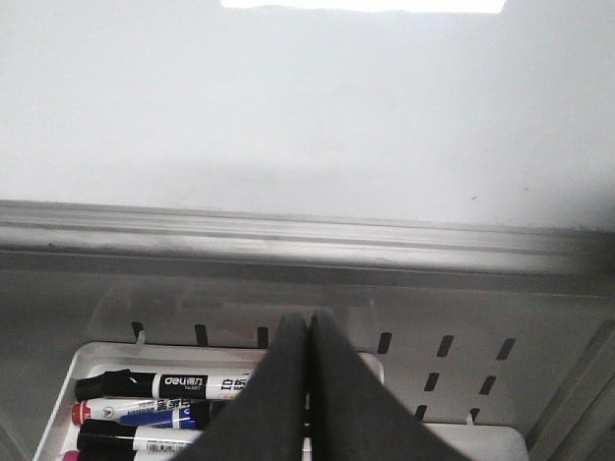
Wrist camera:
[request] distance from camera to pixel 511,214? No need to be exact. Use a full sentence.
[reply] From the viewpoint of this photo, pixel 511,214 is 0.20 meters away.
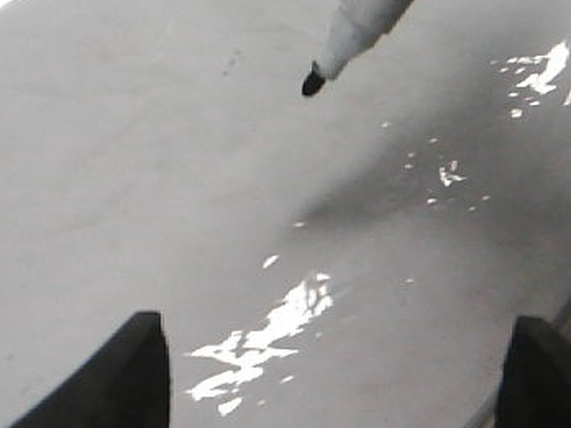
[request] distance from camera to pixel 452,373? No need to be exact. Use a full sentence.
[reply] From the viewpoint of this photo, pixel 452,373 is 0.24 meters away.
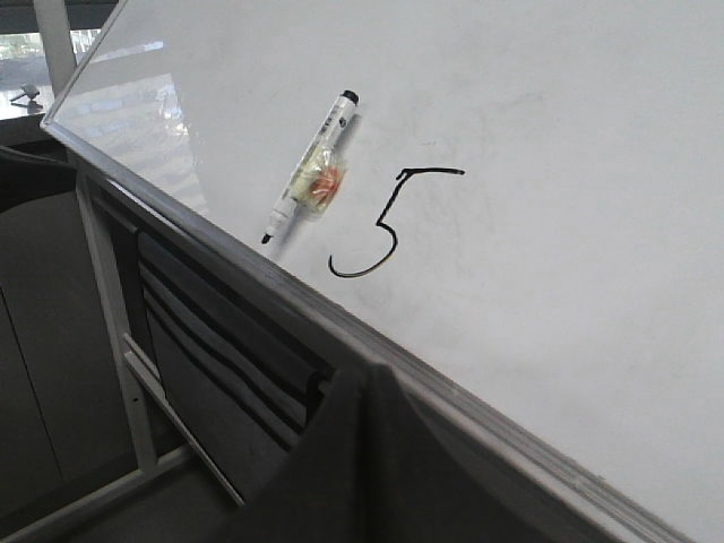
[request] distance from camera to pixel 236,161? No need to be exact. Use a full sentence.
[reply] From the viewpoint of this photo, pixel 236,161 is 0.50 meters away.
